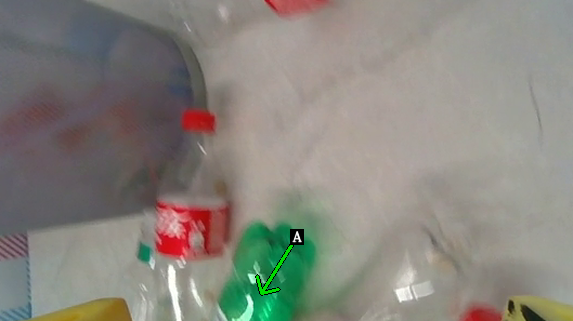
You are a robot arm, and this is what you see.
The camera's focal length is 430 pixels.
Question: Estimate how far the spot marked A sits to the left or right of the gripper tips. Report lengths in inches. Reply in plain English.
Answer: Approximately 1.4 inches to the left.

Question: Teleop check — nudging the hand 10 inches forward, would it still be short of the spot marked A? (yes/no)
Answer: no

